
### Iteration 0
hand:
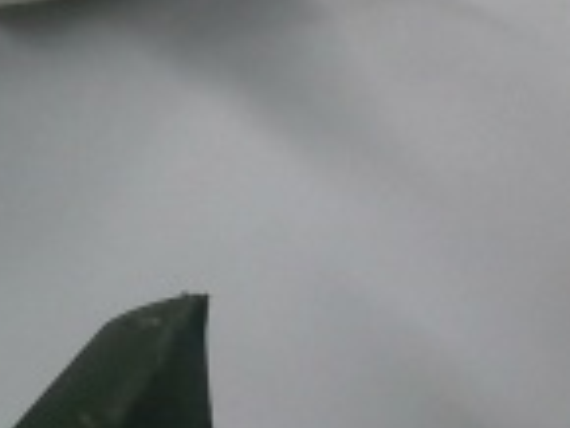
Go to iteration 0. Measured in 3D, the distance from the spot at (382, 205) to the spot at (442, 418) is 48 millimetres.

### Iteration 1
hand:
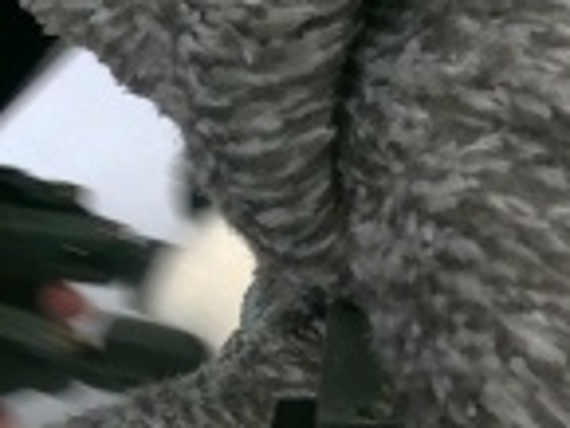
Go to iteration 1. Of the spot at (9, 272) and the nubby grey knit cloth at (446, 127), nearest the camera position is the nubby grey knit cloth at (446, 127).
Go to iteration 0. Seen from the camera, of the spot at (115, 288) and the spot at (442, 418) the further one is the spot at (115, 288).
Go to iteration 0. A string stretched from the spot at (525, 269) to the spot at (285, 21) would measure 89 millimetres.
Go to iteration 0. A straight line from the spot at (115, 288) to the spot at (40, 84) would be 64 millimetres long.
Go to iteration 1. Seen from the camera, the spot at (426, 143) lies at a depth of 80 millimetres.
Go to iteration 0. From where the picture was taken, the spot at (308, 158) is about 185 millimetres away.
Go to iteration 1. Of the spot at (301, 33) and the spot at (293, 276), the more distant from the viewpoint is the spot at (293, 276).
